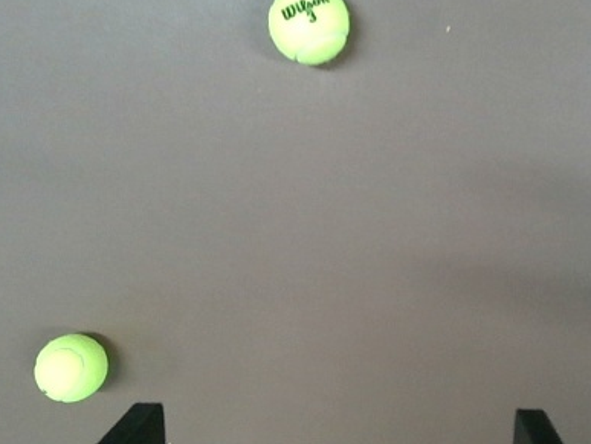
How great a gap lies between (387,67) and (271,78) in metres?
0.109

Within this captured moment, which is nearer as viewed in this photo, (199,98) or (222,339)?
(199,98)

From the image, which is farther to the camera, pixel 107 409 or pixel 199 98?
pixel 107 409

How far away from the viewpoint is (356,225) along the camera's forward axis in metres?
0.581

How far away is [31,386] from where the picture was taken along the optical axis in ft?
2.257

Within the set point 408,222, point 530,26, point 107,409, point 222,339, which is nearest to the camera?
point 530,26

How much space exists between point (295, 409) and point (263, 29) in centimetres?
39.1

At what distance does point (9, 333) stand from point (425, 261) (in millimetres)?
448

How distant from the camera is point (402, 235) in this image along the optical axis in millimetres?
576

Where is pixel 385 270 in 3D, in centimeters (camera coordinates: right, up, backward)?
(9.1, -4.9, -58.8)

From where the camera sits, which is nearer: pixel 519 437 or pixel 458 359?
pixel 519 437

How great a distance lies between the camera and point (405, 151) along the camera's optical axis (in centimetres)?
55.6

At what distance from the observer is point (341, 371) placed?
0.623 metres

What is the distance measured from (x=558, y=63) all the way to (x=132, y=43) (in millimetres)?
395

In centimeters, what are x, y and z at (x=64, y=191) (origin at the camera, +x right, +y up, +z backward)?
(-22.7, 3.1, -62.4)

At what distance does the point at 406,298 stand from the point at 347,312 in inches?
2.47

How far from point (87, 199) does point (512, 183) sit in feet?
1.375

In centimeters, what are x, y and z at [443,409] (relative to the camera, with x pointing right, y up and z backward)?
(15.8, -20.0, -61.4)

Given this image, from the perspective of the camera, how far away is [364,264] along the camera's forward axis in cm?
59.0

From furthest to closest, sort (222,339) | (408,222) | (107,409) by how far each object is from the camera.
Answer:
1. (107,409)
2. (222,339)
3. (408,222)

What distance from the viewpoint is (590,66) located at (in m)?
0.507

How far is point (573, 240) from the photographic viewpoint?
548 millimetres

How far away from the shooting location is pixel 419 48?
530 mm
